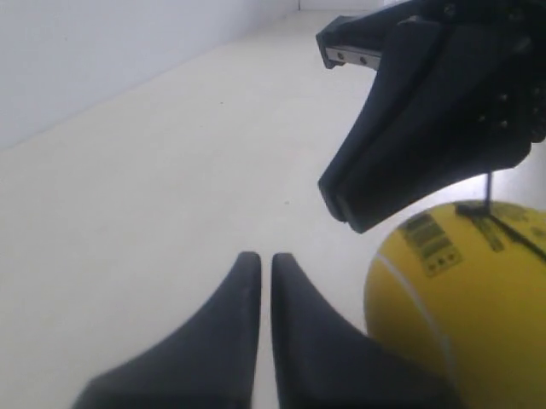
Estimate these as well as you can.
Is point x=101, y=308 nearer the camera than point x=449, y=132, or is it the reverse? Point x=449, y=132
Now determine: point x=504, y=90 or point x=312, y=321, which is farther from the camera? Point x=504, y=90
I'm trying to figure out how much farther back point x=139, y=292 is than point x=153, y=365. Any idea? 23.5 cm
Would you say point x=482, y=86 lies more than 17 cm from where the camera is? Return a boolean. False
Can you measure point x=312, y=321 to point x=153, y=365? 3.1 cm
